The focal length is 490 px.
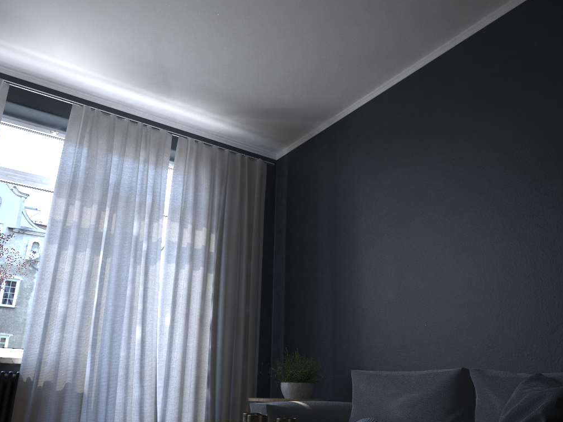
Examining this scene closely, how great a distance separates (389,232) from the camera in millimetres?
3582

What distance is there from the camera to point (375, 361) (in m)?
3.42

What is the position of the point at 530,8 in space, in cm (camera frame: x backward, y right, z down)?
(-300, 150, -122)

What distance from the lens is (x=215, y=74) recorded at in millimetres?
3883

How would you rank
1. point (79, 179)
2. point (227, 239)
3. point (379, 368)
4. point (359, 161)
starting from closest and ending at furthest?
point (379, 368) → point (79, 179) → point (359, 161) → point (227, 239)

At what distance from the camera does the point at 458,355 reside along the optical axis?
9.49 ft

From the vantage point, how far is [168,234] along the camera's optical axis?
407 centimetres

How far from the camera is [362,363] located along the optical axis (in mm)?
3528

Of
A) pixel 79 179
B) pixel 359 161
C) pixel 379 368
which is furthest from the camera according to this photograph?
pixel 359 161

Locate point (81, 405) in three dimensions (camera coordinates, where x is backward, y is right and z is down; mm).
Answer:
(-3303, -1345, 1310)

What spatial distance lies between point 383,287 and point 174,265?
66.1 inches

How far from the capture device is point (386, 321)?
3.42 meters

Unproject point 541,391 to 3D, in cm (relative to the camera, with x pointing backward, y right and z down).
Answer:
(-182, 96, 67)

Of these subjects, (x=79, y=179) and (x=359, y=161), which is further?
(x=359, y=161)

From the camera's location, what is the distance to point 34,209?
3896mm

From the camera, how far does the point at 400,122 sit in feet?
12.2

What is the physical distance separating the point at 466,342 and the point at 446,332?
0.49 feet

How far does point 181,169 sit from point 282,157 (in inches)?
47.0

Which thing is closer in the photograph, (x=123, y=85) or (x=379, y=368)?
(x=379, y=368)

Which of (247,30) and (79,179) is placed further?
(79,179)

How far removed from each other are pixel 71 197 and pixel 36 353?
44.1 inches

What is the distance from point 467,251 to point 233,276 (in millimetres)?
2015

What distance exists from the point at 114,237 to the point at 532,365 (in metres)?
2.93
